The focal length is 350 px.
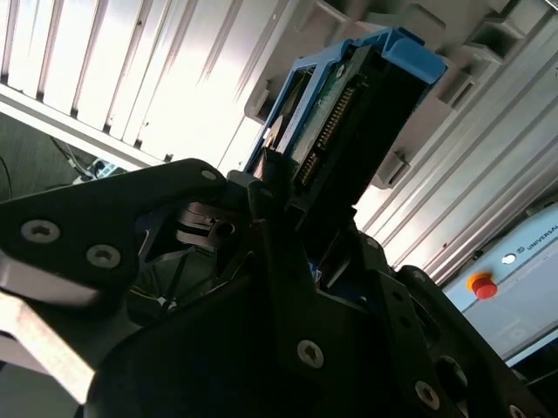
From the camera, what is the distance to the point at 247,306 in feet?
0.25

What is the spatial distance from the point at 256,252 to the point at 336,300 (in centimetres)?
2.4

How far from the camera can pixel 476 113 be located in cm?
39.7

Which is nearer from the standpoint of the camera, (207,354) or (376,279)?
(207,354)

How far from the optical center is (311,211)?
11.3 cm

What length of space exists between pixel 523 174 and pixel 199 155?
0.41 m

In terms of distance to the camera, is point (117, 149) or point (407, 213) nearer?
point (117, 149)

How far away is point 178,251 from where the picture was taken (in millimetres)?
108

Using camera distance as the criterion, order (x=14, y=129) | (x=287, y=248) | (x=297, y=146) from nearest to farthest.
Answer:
(x=287, y=248) < (x=297, y=146) < (x=14, y=129)

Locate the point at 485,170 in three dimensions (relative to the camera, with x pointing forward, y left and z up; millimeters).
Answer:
(433, -262, 47)

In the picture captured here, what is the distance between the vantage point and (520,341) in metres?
0.55

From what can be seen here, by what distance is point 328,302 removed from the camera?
0.09m

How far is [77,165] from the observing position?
4.336 feet

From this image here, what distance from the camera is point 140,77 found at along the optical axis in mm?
386

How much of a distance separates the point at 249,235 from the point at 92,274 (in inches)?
1.73

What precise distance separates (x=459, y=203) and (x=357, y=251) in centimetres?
40.4

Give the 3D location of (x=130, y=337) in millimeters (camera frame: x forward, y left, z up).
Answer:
(61, 26, -23)

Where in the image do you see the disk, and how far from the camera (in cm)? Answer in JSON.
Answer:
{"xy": [349, 122], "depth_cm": 10.8}
